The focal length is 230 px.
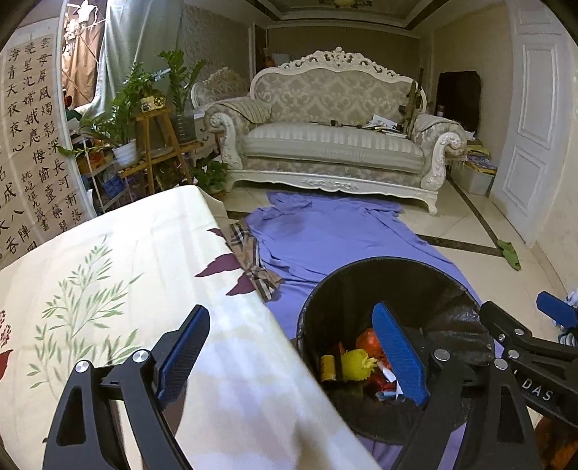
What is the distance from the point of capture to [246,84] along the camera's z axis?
3513 millimetres

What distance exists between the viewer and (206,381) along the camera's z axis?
13.6 centimetres

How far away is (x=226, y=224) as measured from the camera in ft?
1.772

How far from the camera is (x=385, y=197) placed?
1626 mm

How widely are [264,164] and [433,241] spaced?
1.249 m

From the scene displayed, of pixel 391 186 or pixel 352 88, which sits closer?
pixel 391 186

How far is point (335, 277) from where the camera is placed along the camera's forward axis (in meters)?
0.316

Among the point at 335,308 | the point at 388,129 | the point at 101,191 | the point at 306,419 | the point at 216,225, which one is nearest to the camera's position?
the point at 306,419

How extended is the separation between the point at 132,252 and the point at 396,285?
1.277ft

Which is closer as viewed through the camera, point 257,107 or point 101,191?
point 101,191

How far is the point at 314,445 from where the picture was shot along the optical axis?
3.93 inches

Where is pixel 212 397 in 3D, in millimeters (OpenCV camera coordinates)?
(-53, 112, 126)

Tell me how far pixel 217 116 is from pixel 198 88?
1657 millimetres

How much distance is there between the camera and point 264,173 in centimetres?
165.1

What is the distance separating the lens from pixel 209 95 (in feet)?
8.679

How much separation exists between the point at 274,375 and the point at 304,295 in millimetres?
836

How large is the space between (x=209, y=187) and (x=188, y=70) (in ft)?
3.113

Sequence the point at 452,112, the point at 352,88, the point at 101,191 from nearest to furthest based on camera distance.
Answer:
the point at 101,191 < the point at 352,88 < the point at 452,112

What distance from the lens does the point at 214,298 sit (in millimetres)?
198

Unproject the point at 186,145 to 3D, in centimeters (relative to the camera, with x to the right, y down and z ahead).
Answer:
(-61.8, -54.8, 124.8)

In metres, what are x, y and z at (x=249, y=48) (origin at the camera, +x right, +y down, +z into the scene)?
(-0.822, -3.858, 3.637)

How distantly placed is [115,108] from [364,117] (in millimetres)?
1866

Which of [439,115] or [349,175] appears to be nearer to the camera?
[349,175]
